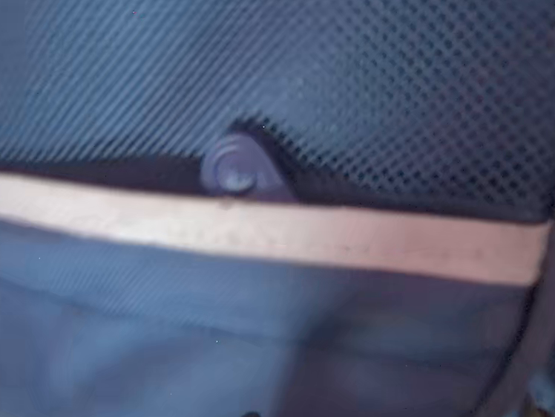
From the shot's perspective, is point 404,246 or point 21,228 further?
point 21,228

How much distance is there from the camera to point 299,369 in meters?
0.103

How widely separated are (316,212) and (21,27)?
6.7 centimetres

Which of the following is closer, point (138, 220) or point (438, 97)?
point (438, 97)

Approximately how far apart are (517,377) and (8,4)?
0.115 m

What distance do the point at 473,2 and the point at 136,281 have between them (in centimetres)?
8.4

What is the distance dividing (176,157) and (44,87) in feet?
0.102

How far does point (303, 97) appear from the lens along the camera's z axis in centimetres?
8.4

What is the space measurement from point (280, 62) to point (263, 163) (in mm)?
17

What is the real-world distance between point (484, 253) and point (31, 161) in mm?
93

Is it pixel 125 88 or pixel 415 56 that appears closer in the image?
pixel 415 56

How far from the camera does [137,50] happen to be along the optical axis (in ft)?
0.315

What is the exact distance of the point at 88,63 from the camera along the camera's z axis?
102 mm

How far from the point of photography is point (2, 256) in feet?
0.429

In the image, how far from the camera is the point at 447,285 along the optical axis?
82 millimetres

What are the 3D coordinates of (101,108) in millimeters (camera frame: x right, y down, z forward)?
(-32, -18, 104)

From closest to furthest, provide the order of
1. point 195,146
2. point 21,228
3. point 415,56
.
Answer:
point 415,56, point 195,146, point 21,228

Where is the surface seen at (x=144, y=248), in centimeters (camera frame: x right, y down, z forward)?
(-2.5, 0.7, 11.0)

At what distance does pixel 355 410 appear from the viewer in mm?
97

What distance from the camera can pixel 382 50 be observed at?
7.5cm

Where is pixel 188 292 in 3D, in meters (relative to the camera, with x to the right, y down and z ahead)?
(-0.016, 0.015, 0.109)

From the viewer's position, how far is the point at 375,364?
0.095 meters

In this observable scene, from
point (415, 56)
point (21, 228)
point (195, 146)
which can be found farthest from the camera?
point (21, 228)
